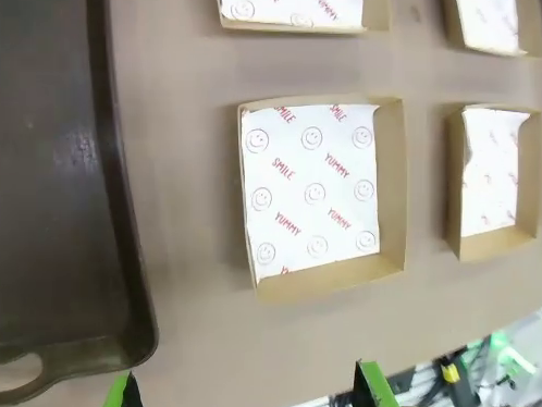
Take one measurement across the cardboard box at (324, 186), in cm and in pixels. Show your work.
Real size ≈ 15.3 cm
Edges: (319, 96), (330, 292)
Size in the image = √((330 − 319)² + (292 − 96)²) = 196 px
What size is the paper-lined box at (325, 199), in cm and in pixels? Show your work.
Real size ≈ 15.3 cm
Edges: (319, 96), (331, 292)
Size in the image = √((331 − 319)² + (292 − 96)²) = 196 px
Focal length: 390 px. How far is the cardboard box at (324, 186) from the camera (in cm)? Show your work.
Depth = focal length × real size ÷ size in the image = 390 × 15.3 ÷ 196 = 30.4 cm
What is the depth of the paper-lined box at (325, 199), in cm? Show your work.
Depth = focal length × real size ÷ size in the image = 390 × 15.3 ÷ 196 = 30.4 cm
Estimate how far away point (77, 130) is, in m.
0.241
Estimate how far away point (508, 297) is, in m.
0.424
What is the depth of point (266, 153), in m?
0.287
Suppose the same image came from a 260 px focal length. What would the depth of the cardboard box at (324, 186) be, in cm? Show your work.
Depth = focal length × real size ÷ size in the image = 260 × 15.3 ÷ 196 = 20.3 cm
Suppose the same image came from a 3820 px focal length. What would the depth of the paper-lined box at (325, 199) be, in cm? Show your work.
Depth = focal length × real size ÷ size in the image = 3820 × 15.3 ÷ 196 = 298.2 cm
